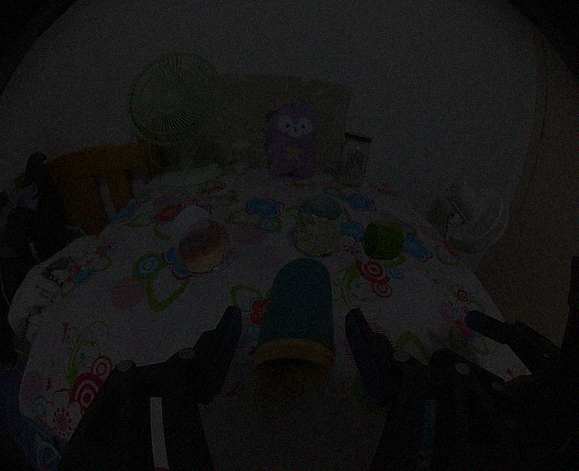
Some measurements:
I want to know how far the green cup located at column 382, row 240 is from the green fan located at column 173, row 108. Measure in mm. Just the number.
461
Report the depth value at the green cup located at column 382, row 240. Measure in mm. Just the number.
300
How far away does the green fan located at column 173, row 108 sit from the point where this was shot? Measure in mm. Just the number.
335
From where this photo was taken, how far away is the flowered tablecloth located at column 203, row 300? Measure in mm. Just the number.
237
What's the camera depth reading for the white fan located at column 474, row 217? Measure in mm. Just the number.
599
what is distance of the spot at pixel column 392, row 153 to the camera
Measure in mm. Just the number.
657
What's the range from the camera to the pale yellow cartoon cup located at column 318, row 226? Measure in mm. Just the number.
285
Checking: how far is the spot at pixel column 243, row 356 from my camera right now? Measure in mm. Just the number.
192
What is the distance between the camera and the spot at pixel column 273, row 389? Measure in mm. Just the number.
169
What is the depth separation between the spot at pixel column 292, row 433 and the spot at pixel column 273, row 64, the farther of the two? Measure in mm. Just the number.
321
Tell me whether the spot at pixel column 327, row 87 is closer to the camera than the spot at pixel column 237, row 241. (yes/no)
No
